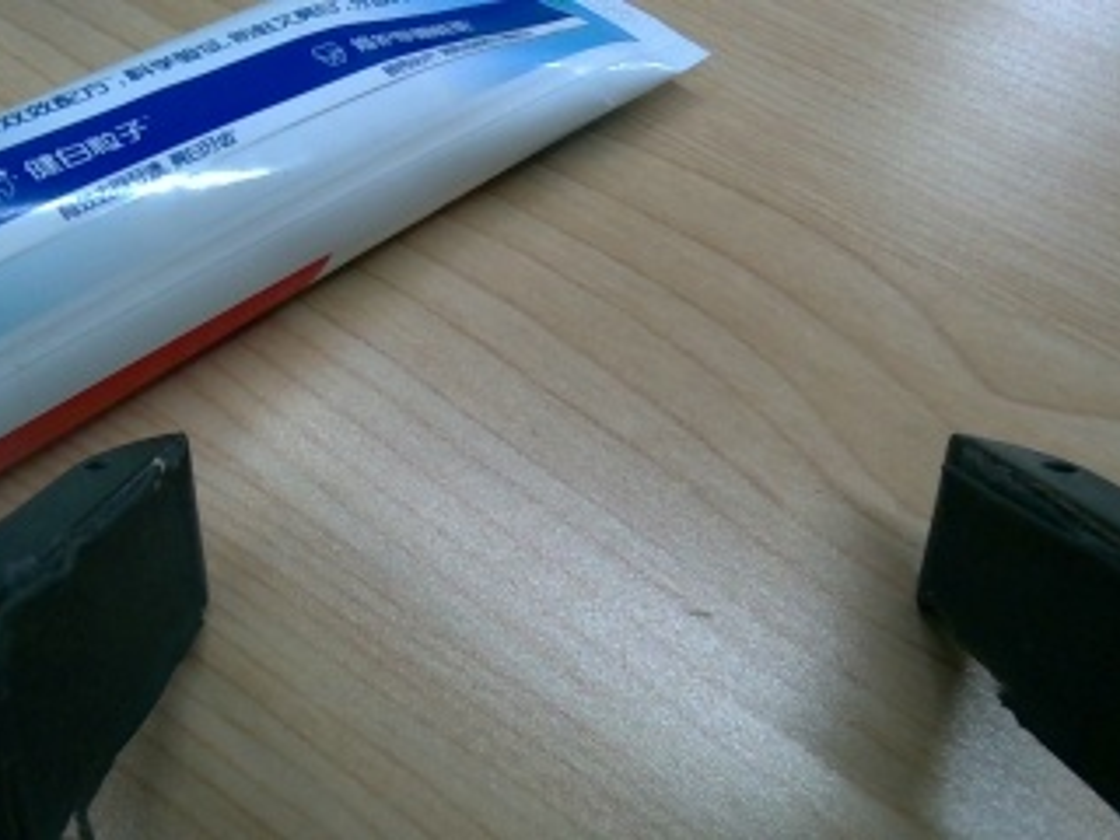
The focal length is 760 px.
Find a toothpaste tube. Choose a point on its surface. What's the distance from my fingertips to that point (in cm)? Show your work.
Where the fingertips would meet: at (551, 478), depth ~ 11.2 cm
Toothpaste tube: at (1, 278), depth ~ 8.8 cm
Forward = object depth - fingertip depth = 8.8 - 11.2 = -2.4 cm
Right of the fingertips ~ -6.6 cm
Down from the fingertips ~ -2.5 cm
Straight-line distance = sqrt(forward**2 + right**2 + down**2) = sqrt((-2.4)**2 + (-6.6)**2 + (-2.5)**2) = 7.5 cm
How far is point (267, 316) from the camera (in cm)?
11.9
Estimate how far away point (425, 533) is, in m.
0.103
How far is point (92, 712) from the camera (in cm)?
6.5
